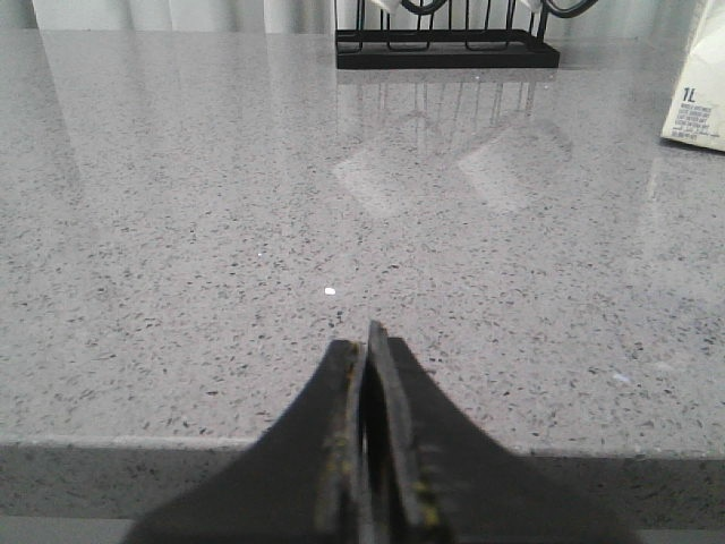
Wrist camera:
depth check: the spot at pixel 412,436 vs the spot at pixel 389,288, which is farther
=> The spot at pixel 389,288
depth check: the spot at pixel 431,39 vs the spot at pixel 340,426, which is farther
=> The spot at pixel 431,39
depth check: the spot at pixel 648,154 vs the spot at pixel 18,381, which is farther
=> The spot at pixel 648,154
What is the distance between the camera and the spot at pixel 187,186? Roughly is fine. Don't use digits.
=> Thirty-two centimetres
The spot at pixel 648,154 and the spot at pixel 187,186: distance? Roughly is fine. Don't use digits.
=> Twenty-nine centimetres
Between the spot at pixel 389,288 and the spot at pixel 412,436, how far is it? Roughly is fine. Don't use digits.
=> Sixteen centimetres
